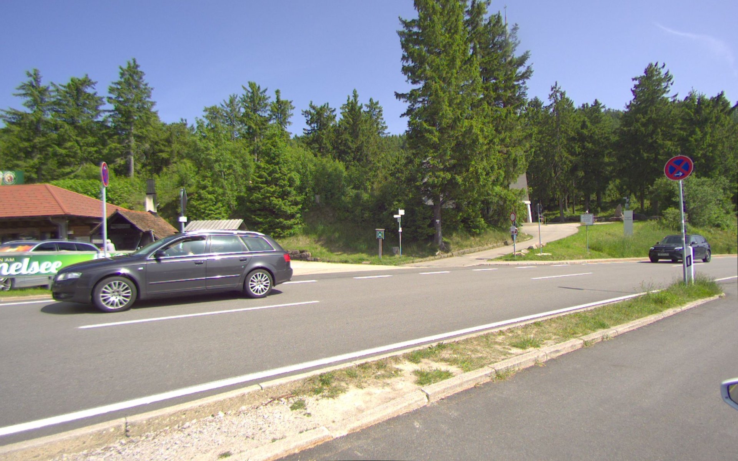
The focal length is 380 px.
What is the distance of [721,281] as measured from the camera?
37.0ft

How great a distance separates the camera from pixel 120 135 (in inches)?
2586

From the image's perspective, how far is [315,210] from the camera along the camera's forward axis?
102 ft

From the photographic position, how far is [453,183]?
25.7 meters

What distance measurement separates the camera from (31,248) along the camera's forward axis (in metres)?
9.05

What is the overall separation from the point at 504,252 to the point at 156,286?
71.4 ft

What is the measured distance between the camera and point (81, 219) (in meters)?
25.2

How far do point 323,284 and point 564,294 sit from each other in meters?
6.00

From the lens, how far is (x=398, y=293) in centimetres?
873

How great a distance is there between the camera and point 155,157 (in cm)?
6250

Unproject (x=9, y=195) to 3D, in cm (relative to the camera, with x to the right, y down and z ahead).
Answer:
(-2473, -246, 2580)

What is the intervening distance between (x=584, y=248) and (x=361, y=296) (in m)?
24.6

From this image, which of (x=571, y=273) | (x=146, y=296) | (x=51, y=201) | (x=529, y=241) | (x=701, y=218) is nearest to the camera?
(x=146, y=296)

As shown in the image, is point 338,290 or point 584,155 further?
point 584,155

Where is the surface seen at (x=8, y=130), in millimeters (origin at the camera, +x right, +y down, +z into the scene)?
(-49028, -13312, 51012)

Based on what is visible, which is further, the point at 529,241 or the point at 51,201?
the point at 529,241

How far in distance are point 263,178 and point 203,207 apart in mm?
5131

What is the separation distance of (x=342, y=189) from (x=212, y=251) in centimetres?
2448

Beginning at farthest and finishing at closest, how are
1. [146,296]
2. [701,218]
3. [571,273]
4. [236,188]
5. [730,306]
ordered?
1. [701,218]
2. [236,188]
3. [571,273]
4. [730,306]
5. [146,296]

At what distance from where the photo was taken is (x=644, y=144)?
5664 centimetres

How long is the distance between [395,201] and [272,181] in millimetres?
10112

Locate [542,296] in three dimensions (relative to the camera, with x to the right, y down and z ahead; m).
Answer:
(3.83, 1.36, 8.47)

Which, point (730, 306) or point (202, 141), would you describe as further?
point (202, 141)
